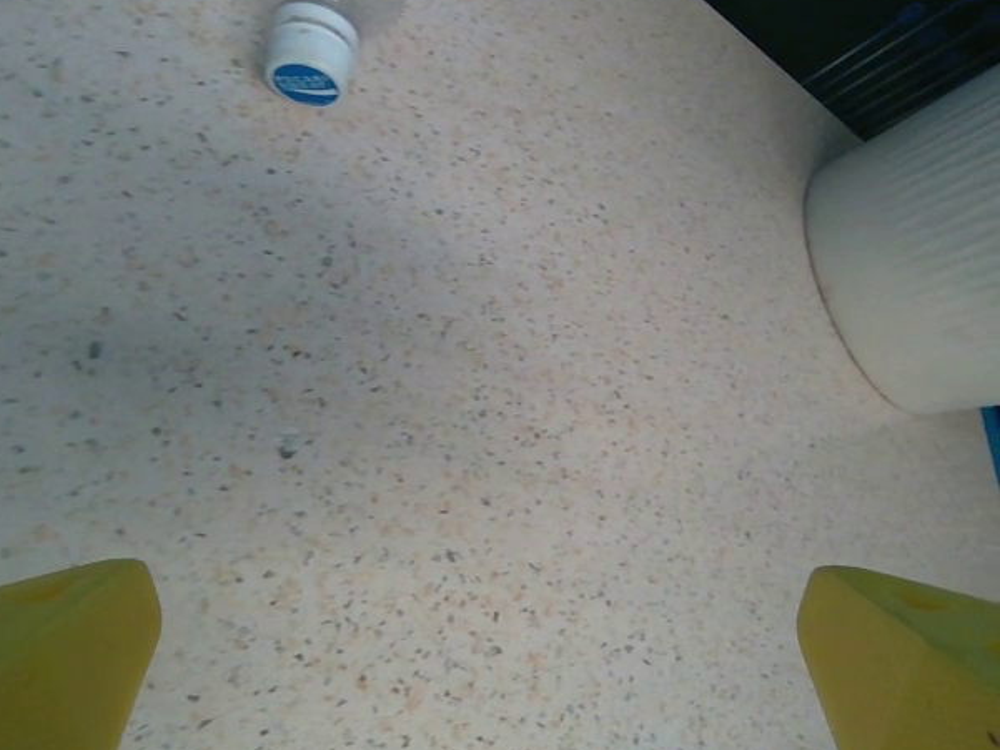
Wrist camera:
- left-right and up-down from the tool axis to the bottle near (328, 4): Left: 5.5 centimetres, then up: 8.2 centimetres
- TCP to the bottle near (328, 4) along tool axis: 19.6 centimetres
